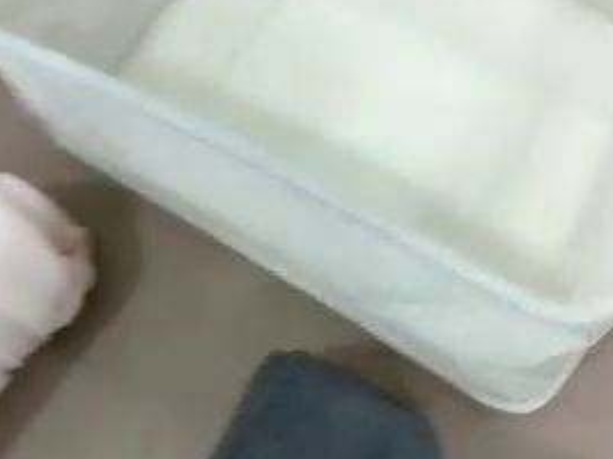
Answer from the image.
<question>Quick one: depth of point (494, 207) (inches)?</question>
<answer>Close to 14.7 in.</answer>
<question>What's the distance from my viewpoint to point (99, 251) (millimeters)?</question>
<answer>I'd say 387 mm.</answer>
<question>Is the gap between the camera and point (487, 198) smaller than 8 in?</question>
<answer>nope</answer>
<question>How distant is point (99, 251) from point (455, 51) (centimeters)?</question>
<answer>Approximately 19.8 cm.</answer>
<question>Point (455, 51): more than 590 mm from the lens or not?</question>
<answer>nope</answer>
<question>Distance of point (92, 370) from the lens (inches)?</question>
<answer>Roughly 14.5 in from the viewpoint.</answer>
